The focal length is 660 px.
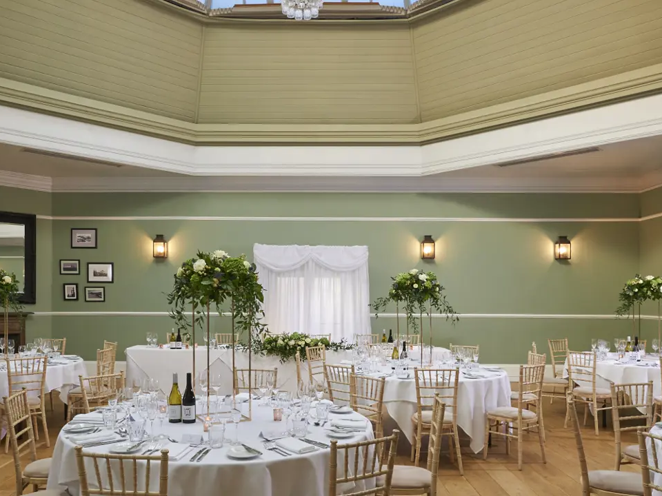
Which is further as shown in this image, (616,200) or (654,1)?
(616,200)

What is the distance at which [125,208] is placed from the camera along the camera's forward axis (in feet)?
37.1

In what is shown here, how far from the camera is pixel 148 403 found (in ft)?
12.9

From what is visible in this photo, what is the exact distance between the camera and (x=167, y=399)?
457 centimetres

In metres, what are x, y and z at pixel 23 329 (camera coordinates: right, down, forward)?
(-5.07, 1.35, 10.75)

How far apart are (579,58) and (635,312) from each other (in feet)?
15.1

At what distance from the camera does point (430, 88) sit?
10.4m

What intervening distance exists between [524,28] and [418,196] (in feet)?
11.2

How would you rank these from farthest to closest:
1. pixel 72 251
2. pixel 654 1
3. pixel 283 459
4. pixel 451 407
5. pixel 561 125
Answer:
pixel 72 251 → pixel 561 125 → pixel 654 1 → pixel 451 407 → pixel 283 459

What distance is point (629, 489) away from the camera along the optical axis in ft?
13.8

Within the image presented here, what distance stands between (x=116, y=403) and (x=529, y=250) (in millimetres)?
8747

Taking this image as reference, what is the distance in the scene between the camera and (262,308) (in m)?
11.3

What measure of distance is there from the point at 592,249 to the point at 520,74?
3.66m

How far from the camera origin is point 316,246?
11.3 meters

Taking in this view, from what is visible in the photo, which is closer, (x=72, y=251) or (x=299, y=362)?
(x=299, y=362)

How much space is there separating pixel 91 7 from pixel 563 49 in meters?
6.31

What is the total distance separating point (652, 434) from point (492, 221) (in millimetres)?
8234

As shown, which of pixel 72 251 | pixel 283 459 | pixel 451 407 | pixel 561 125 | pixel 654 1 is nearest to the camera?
pixel 283 459

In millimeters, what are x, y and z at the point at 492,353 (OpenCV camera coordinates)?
(2753, 1802, 11489)

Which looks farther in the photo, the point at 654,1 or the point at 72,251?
the point at 72,251

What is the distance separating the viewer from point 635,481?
426cm

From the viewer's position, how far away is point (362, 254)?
11.2 meters

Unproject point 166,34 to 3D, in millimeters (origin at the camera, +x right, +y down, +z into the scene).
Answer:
(-2378, -3094, 9497)
